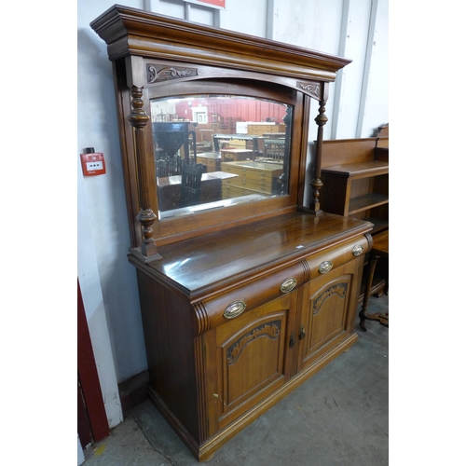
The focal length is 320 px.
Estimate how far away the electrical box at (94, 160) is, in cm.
142.3
